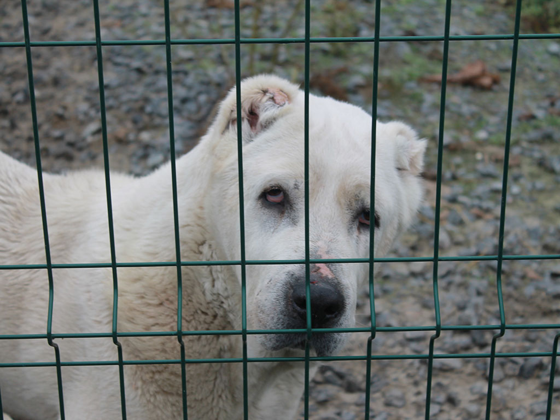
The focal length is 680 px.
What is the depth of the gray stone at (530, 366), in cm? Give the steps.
Endpoints: (519, 368), (542, 368)
True span ≈ 15.1 cm
Span in the image = 542 − 519 = 23 px
Depth = focal length × true span / span in the image = 680 × 15.1 / 23 = 446.4 cm
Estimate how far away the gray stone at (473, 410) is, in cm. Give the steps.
Endpoints: (463, 409), (481, 409)
True span ≈ 11.1 cm
Span in the image = 481 − 463 = 18 px
Depth = focal length × true span / span in the image = 680 × 11.1 / 18 = 419.3 cm
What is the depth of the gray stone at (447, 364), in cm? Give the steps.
Endpoints: (433, 365), (462, 364)
True span ≈ 19.7 cm
Span in the image = √((462 − 433)² + (365 − 364)²) = 29 px
Depth = focal length × true span / span in the image = 680 × 19.7 / 29 = 461.9 cm
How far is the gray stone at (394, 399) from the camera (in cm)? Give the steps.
Endpoints: (384, 398), (405, 398)
True span ≈ 13.4 cm
Span in the image = 405 − 384 = 21 px
Depth = focal length × true span / span in the image = 680 × 13.4 / 21 = 433.9 cm
